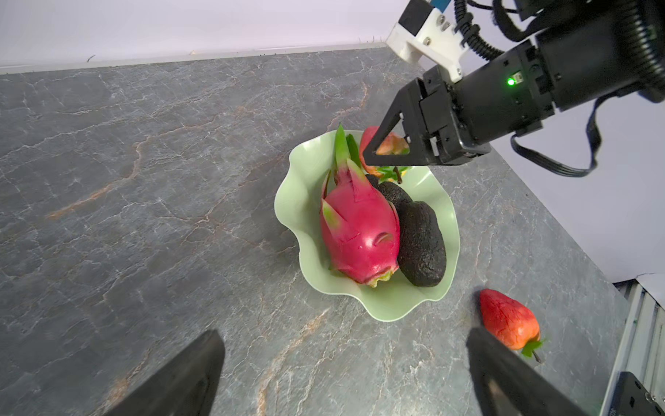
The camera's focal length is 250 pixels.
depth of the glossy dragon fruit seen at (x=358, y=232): 9.4 inches.
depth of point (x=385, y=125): 9.1 inches.
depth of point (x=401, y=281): 10.9 inches.
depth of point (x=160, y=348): 8.9 inches.
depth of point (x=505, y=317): 11.8 inches.
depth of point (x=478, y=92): 7.3 inches.
